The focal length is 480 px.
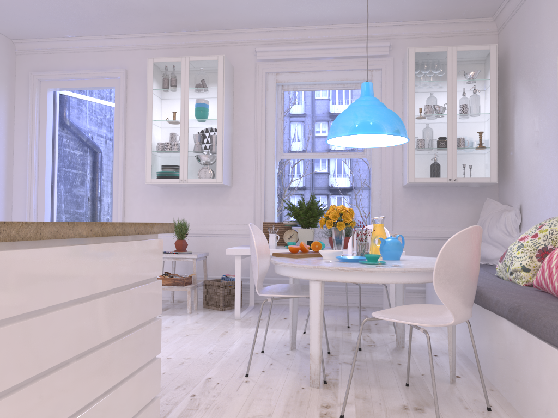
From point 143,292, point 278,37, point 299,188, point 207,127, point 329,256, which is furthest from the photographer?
point 299,188

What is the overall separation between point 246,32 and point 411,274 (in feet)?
12.2

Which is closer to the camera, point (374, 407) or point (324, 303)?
point (374, 407)

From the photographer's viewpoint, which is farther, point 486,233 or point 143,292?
point 486,233

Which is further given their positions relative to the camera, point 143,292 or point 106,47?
point 106,47

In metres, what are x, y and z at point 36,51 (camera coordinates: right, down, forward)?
(-2.80, -1.82, 5.59)

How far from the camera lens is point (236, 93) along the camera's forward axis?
5259mm

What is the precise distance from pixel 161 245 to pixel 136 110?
387 centimetres

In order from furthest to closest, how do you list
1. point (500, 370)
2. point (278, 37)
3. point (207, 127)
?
point (278, 37)
point (207, 127)
point (500, 370)

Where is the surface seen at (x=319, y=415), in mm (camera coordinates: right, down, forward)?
(179, 909, 2129)

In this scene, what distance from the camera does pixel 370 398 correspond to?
92.0 inches

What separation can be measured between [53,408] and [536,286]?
2.44 metres

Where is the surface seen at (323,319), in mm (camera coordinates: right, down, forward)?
(288, 707, 3098)

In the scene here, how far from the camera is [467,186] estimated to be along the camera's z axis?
192 inches

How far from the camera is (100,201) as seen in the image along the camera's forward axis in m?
6.33

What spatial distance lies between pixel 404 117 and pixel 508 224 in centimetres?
142

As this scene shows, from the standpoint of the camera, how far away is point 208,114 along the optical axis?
488 centimetres

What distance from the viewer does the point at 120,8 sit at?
15.5 ft

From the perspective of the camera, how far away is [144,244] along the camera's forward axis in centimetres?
177

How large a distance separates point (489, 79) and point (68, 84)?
4.54 metres

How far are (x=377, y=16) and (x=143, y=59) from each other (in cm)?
259

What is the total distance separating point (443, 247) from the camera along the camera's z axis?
75.1 inches

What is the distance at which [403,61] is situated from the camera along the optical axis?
195 inches
